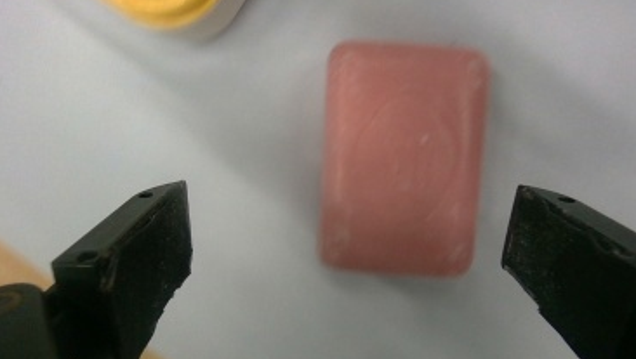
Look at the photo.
Point to a pink soap bar, then give the depth in centimeters. Not visible? Then just say absent.

(405, 160), 12 cm

Pixel (501, 156) and pixel (400, 280): distance?

Around 6 cm

